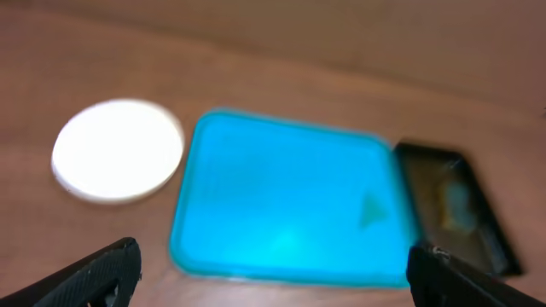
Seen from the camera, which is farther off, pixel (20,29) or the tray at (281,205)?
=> Pixel (20,29)
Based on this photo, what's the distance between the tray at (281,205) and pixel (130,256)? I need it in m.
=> 0.383 m
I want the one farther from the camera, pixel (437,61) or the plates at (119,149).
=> Pixel (437,61)
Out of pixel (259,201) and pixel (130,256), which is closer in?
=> Pixel (130,256)
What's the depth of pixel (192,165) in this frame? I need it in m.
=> 0.465 m
